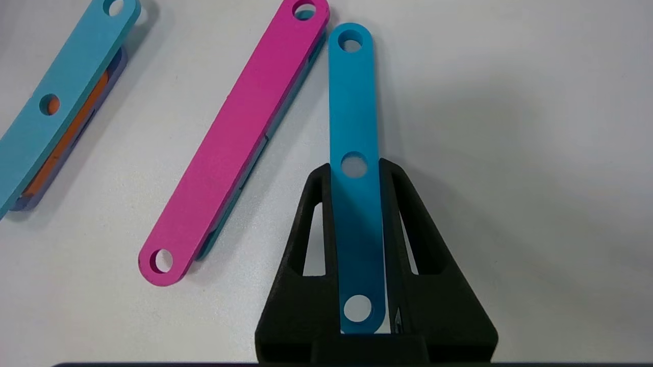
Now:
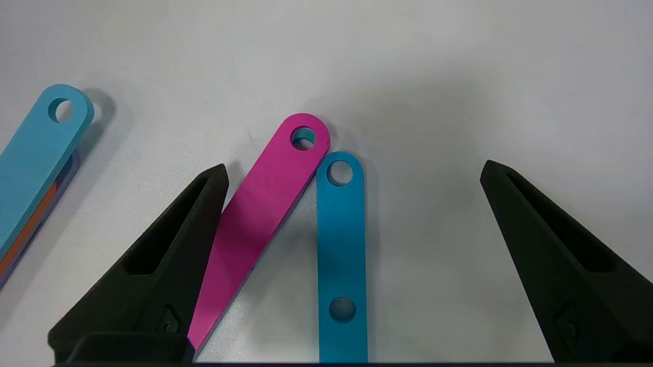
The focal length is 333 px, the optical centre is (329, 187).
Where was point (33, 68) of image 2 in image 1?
out of view
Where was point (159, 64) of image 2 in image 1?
out of view
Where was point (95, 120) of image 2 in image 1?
[141, 20]
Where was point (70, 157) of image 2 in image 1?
[120, 52]
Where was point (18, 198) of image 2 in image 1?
[76, 81]
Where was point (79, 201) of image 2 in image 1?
[126, 92]
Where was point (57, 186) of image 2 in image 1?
[108, 77]
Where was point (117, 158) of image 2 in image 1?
[159, 54]
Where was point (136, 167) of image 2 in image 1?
[176, 62]
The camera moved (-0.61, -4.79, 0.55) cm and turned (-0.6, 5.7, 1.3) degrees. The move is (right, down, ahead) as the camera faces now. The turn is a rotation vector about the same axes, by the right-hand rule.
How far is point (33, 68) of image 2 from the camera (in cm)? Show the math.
Same point in image 1: out of view, so can't triangulate
Estimated depth ≈ 13.9 cm
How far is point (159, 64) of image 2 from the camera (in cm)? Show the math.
Same point in image 1: out of view, so can't triangulate
Estimated depth ≈ 13.9 cm
